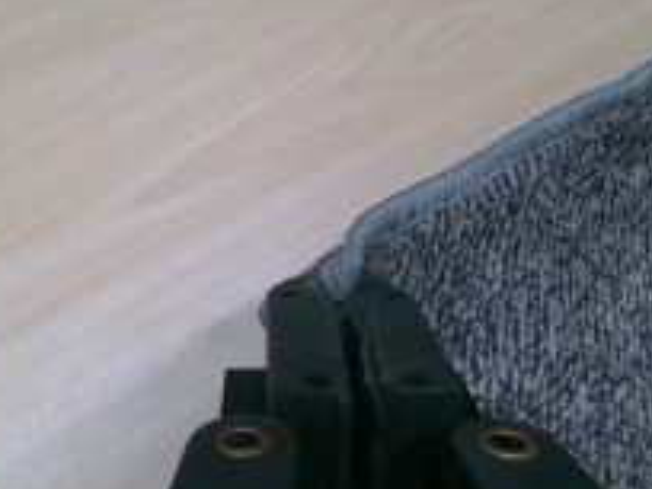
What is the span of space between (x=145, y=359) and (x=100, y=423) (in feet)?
0.057

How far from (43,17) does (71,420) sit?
0.428 ft

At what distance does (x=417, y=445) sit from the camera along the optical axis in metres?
0.077

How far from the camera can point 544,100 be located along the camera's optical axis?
21.8 centimetres

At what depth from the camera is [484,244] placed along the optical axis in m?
0.127

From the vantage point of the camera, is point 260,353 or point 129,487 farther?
point 260,353

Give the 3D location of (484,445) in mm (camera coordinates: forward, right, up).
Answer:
(71, 16, -21)

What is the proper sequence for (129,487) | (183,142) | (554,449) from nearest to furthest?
1. (554,449)
2. (129,487)
3. (183,142)

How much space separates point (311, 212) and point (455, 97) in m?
0.063

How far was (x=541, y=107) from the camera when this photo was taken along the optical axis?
21.6 cm

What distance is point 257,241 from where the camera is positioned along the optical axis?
0.575ft

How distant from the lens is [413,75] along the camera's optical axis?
0.711ft

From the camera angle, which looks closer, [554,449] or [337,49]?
[554,449]

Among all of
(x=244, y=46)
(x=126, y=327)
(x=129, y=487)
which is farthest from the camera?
(x=244, y=46)

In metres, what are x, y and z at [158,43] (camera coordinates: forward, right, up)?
(0.211, -0.051, 0.061)

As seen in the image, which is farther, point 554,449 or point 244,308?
point 244,308

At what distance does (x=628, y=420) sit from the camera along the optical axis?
0.468ft

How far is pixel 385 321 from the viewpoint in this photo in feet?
0.303

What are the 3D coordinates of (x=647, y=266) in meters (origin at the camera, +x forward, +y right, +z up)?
(0.147, 0.066, -0.005)

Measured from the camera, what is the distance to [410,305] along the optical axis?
9.7cm

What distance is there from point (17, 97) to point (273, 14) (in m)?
0.083

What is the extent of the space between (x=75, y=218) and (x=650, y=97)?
13.4 centimetres

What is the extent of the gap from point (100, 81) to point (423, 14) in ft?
0.348
